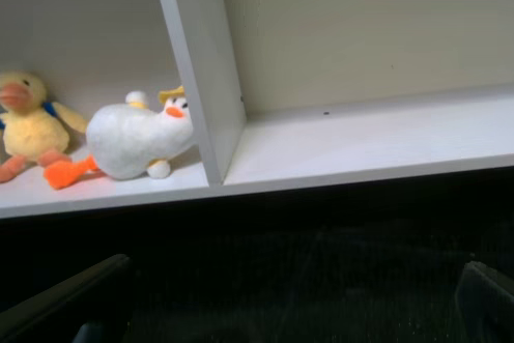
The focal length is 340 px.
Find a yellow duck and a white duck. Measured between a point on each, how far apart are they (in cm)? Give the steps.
Yellow duck: at (30, 125), depth: about 39.3 cm
White duck: at (138, 137), depth: about 33.1 cm
Difference in the image plane: about 15.7 cm
Depth difference = 39.3 - 33.1 = 6.2 cm
Straight-line distance = sqrt(difference in the image plane^2 + depth difference^2) = sqrt(15.7^2 + 6.2^2) = 16.9 cm
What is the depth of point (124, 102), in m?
0.455
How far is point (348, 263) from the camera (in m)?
0.328
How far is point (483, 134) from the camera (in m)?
0.357
